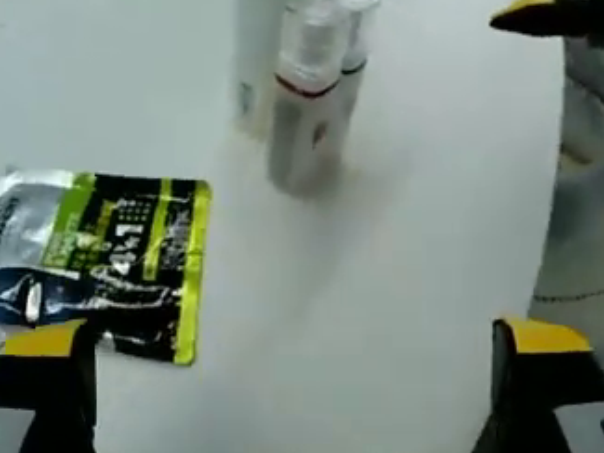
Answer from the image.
What's the camera-distance offset of the spot at pixel [164, 12] beyond the spot at pixel [166, 426]? Answer in cm.
Answer: 21.6 cm
How distant is the spot at pixel [166, 426] from the spot at pixel [56, 15]? Answer in cm.
Answer: 45.5 cm
depth of the spot at pixel [138, 45]
Answer in cm.
Answer: 33.3 cm
What distance separates the spot at pixel [62, 342] from the camera? Answer in cm.
Answer: 8.7 cm
Calculate the distance from the spot at pixel [549, 58] to the spot at pixel [62, 342]. Answer in cm.
Answer: 65.1 cm
